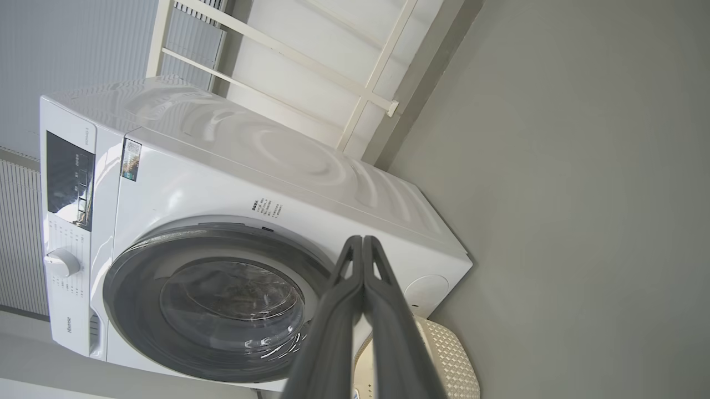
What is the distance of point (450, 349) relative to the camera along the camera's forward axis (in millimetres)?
500

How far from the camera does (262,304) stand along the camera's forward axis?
62.8 centimetres

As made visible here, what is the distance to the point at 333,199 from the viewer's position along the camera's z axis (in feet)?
1.67

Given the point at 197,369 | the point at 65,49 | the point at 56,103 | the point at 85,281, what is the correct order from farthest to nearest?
the point at 65,49
the point at 197,369
the point at 85,281
the point at 56,103

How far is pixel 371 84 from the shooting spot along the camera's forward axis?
1.11 metres

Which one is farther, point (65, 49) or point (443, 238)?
point (65, 49)

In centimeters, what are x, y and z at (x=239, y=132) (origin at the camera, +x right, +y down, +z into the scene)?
(-23.9, -14.1, 56.7)

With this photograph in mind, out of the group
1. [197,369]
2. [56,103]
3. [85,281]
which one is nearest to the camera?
[56,103]

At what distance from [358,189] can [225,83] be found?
2.773 feet

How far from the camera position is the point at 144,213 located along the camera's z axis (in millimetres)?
430

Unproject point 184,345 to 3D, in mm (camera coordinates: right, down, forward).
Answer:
(-366, 316, 575)

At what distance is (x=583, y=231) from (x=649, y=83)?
250mm

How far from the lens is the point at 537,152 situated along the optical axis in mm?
545

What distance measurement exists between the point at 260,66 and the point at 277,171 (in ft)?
2.54

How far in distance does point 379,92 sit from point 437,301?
3.082 ft

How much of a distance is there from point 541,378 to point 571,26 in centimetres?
69.9

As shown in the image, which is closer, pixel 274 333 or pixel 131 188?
pixel 131 188

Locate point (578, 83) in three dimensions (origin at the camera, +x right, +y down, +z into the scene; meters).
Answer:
(0.435, -0.224, 0.509)

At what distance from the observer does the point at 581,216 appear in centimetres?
42.6

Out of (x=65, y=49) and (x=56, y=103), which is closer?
(x=56, y=103)

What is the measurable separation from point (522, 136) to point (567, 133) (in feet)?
0.34

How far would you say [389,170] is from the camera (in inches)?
47.55

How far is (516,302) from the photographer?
478 mm
